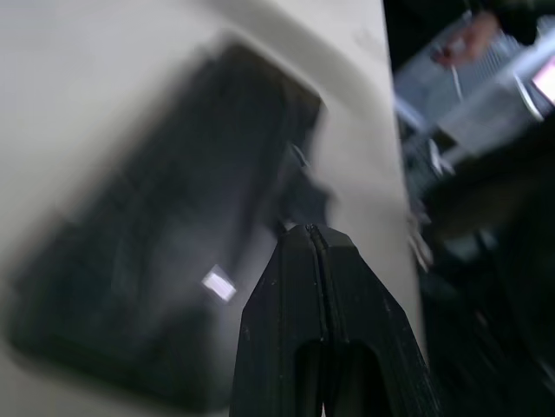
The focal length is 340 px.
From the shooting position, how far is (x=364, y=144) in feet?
0.905

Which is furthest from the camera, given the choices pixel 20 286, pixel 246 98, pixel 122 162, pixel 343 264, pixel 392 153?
pixel 392 153

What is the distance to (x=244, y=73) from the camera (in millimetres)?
218

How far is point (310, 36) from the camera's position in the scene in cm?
32.6

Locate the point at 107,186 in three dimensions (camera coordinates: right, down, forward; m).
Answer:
(-0.063, -0.009, 0.127)

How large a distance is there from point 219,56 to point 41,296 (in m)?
0.173

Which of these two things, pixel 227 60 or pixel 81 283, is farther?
pixel 227 60

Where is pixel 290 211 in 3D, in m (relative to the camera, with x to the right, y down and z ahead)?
(0.007, 0.001, 0.179)

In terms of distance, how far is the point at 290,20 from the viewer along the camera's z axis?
1.053 feet

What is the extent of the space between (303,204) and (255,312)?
12.9 centimetres

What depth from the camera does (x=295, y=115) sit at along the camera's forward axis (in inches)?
8.83

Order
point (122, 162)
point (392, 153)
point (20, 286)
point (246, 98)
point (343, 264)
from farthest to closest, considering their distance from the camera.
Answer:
point (392, 153) → point (246, 98) → point (122, 162) → point (20, 286) → point (343, 264)

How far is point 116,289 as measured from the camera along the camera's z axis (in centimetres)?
10.9

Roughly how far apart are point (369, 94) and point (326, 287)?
1.030 ft

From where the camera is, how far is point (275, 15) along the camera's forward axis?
30.8cm

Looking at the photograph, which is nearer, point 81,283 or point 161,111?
point 81,283

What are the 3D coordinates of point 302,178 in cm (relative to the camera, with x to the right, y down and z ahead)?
(1.4, -1.8, 19.7)

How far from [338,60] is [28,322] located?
32.8cm

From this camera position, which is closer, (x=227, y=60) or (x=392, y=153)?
(x=227, y=60)

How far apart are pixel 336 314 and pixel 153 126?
132 millimetres

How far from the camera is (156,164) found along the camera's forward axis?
144 millimetres

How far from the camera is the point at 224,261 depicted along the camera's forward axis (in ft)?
0.456

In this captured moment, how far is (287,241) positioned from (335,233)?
0.50 inches
